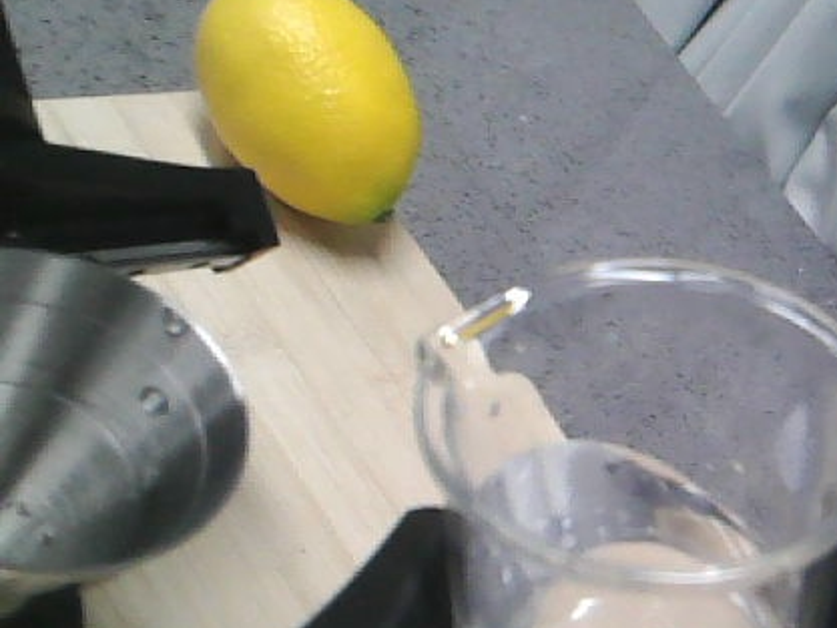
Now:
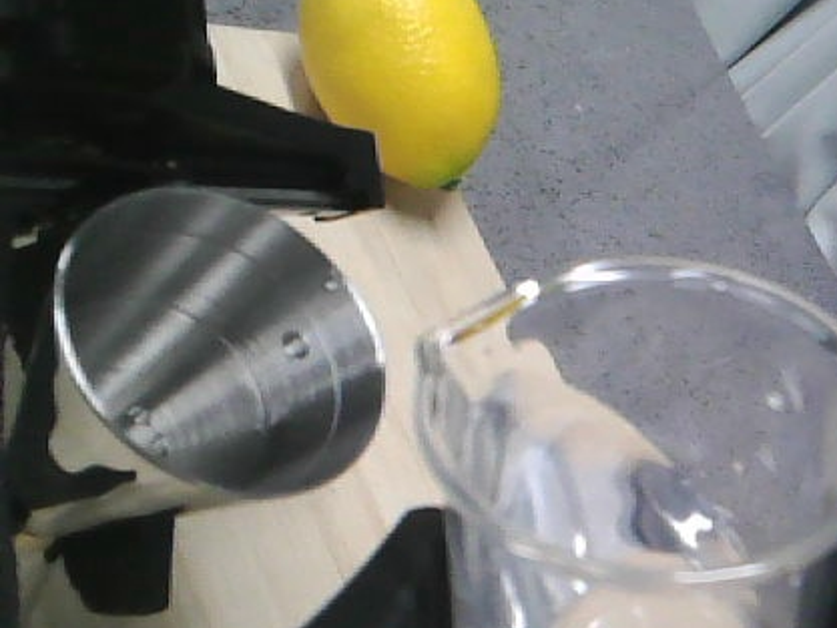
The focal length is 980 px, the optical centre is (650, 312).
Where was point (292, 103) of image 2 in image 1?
[204, 158]
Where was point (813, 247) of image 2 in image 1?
[796, 218]
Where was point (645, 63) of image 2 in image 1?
[588, 62]
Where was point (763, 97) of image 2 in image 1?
[718, 75]
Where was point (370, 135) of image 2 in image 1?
[250, 172]
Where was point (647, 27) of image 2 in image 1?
[585, 26]
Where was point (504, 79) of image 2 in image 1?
[439, 101]
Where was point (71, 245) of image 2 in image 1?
out of view
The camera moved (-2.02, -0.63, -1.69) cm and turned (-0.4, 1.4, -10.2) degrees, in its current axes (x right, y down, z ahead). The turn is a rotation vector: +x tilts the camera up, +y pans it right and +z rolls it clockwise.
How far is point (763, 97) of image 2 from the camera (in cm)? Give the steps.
Same point in image 1: (718, 75)
Lens distortion: small
Without the rotation = (718, 75) rotated by (0.4, -1.4, 10.2) degrees = (736, 82)
Shift in x = 736 - 763 = -27 px
Pixels from centre = 736 - 650 = 86 px
Depth = (focal length * move right - pixels from centre * move ahead) / shift = (980 * (-2.02) - 86 * (-1.69)) / (-27) = (-1979.6 - (-145.34)) / (-27) = -1834.26 / (-27) = 67.9 cm
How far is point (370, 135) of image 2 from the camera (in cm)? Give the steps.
Same point in image 1: (250, 172)
Lens distortion: small
Without the rotation = (250, 172) rotated by (0.4, -1.4, 10.2) degrees = (254, 92)
Shift in x = 254 - 370 = -116 px
Pixels from centre = 254 - 650 = -396 px
Depth = (focal length * move right - pixels from centre * move ahead) / shift = (980 * (-2.02) - (-396) * (-1.69)) / (-116) = (-1979.6 - 669.24) / (-116) = -2648.84 / (-116) = 22.8 cm
